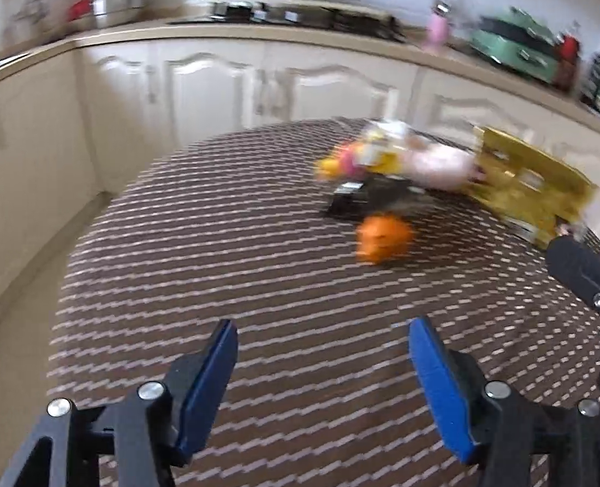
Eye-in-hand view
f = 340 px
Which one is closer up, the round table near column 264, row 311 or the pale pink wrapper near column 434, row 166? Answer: round table
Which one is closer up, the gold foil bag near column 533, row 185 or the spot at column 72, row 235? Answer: gold foil bag near column 533, row 185
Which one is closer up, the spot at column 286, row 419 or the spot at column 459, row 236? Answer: spot at column 286, row 419
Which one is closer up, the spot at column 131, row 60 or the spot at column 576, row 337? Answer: spot at column 576, row 337
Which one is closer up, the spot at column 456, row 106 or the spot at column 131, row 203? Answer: spot at column 131, row 203
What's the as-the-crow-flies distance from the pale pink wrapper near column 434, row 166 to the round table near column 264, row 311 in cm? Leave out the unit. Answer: 21.3
